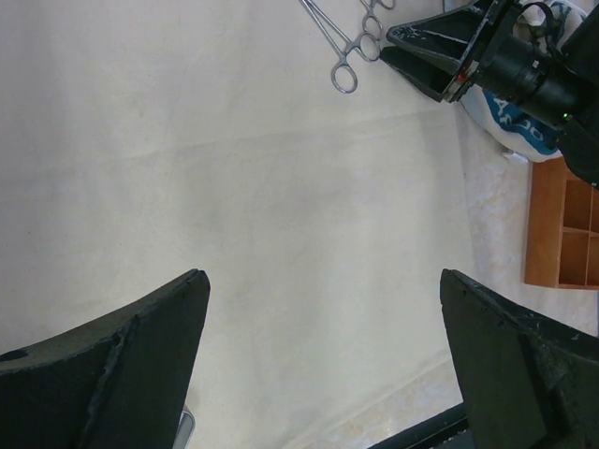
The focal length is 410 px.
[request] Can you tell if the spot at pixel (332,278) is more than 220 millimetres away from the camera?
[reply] Yes.
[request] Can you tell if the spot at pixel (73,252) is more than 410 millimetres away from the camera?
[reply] No.
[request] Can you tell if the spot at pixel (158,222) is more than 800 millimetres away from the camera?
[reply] No.
